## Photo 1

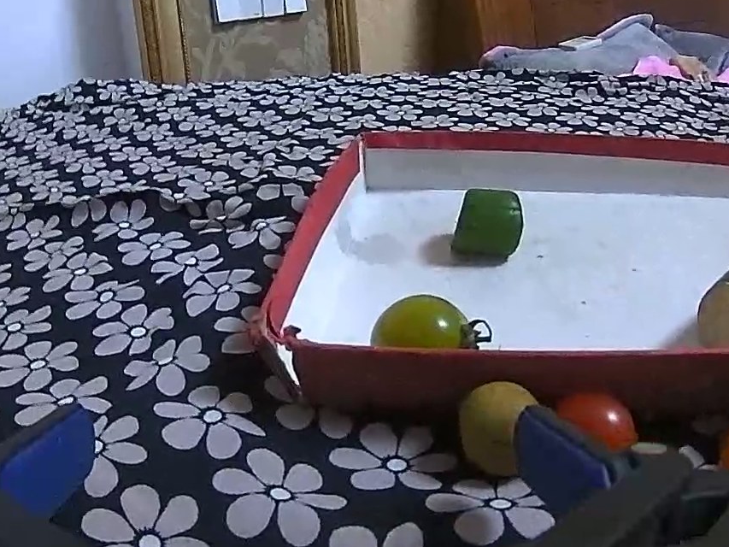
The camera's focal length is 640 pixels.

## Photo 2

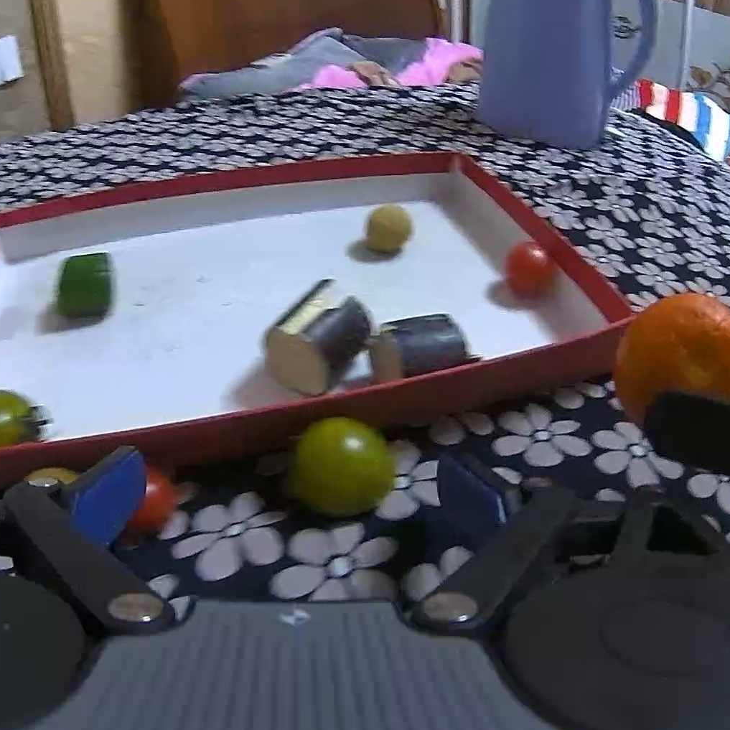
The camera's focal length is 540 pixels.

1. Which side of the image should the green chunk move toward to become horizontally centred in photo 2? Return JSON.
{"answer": "right"}
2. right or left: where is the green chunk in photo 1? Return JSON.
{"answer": "right"}
